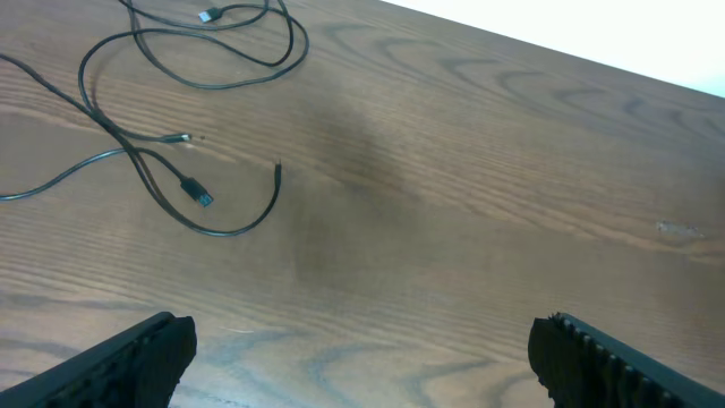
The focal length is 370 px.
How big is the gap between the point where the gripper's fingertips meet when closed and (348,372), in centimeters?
32.9

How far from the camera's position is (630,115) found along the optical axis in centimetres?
62.1

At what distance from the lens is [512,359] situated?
428 millimetres

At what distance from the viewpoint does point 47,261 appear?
37.5cm

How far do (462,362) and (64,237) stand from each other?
455 millimetres

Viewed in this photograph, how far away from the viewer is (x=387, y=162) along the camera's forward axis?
1.628 ft

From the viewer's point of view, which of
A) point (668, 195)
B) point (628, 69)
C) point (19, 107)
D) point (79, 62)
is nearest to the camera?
point (19, 107)

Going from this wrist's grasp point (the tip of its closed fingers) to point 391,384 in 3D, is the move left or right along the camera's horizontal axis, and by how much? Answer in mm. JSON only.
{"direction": "right", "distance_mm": 29}

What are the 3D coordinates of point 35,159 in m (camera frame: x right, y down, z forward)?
(-0.372, -0.051, 0.410)

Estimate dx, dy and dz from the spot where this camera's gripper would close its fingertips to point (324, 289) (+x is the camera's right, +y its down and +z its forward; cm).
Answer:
(-4.5, 6.3, 32.2)

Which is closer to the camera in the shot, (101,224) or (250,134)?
(101,224)

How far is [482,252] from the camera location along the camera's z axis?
1.551 ft

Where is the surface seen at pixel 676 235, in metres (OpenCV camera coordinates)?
(0.466, 0.046, 0.544)

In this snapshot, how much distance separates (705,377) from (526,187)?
324 mm

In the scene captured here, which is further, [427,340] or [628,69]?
[628,69]

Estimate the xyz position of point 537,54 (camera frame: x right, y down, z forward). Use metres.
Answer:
(0.298, -0.258, 0.632)

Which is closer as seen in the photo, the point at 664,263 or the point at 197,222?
the point at 197,222

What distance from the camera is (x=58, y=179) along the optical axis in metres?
0.41

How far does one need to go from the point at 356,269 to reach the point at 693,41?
0.67 metres

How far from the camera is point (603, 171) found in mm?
563

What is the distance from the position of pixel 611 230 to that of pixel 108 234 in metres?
0.65

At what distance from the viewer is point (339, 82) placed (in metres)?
0.53

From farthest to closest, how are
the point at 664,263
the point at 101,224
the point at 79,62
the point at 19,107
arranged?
1. the point at 664,263
2. the point at 79,62
3. the point at 19,107
4. the point at 101,224

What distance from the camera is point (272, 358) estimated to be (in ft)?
1.25

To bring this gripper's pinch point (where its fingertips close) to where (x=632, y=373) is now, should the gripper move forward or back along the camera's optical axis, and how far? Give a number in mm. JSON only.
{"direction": "back", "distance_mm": 31}

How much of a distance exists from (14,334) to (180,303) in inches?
5.76
